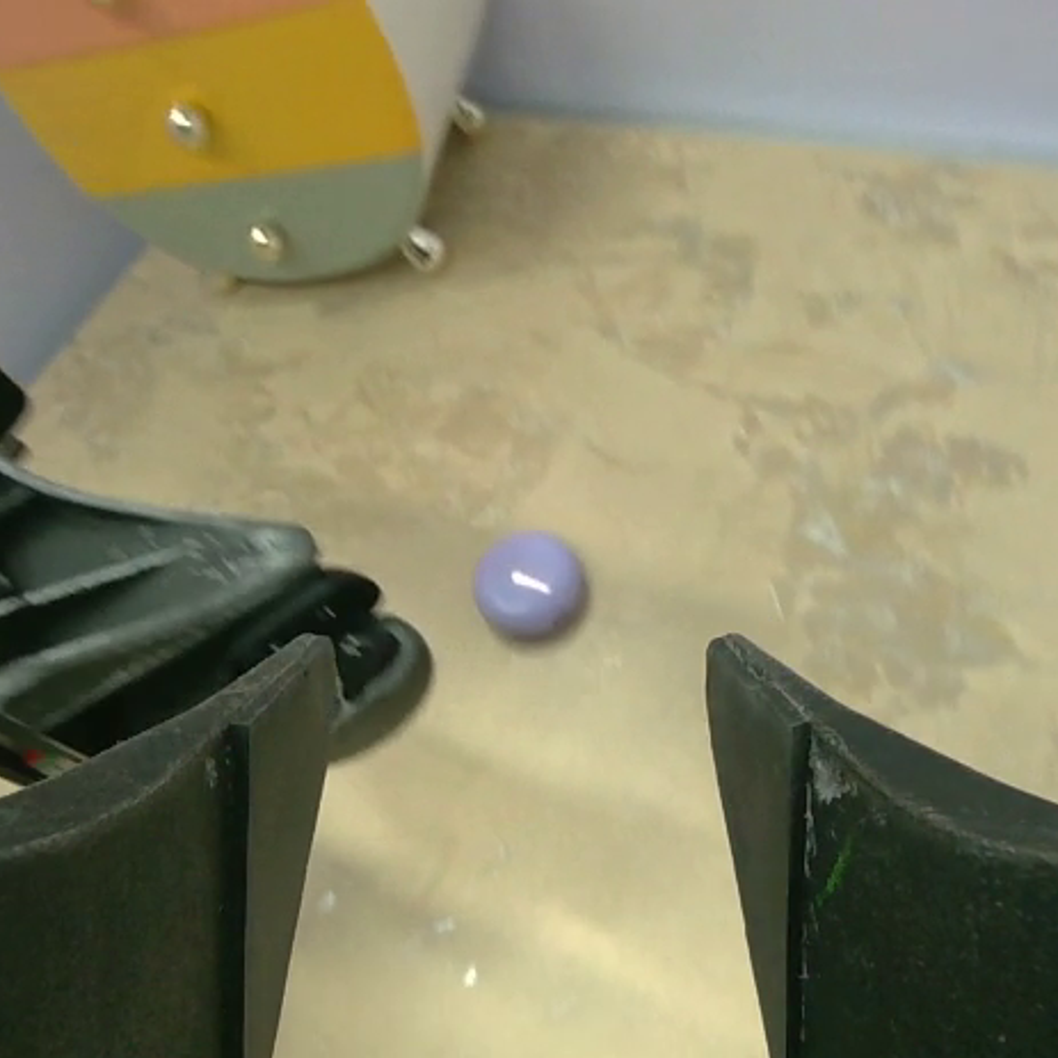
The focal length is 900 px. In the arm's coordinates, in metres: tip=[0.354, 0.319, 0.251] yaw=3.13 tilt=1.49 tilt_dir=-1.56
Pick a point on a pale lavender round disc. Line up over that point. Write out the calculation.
Pale lavender round disc: at (529, 588)
Spot straight below the gripper: (702, 933)
Offset right in the picture: about -0.058 m
Offset up in the picture: about 0.143 m
Picture right, in the arm's axes = (cos(yaw), sin(yaw)) = (cos(3.13), sin(3.13)) = (-1.000, 0.012)
Picture up, in the arm's axes = (-sin(yaw), cos(yaw)) = (-0.012, -1.000)
Move = offset right * picture right + offset up * picture up = -0.058 * (-1.000, 0.012) + 0.143 * (-0.012, -1.000) = (0.056, -0.144) m
Goal = tip + move = (0.354, 0.319) + (0.056, -0.144) = (0.410, 0.175) m
Length of the move = sqrt(0.056^2 + (-0.144)^2) = 0.155 m
Already lined up (within 0.02 m)? 0.155 >= 0.02, so no
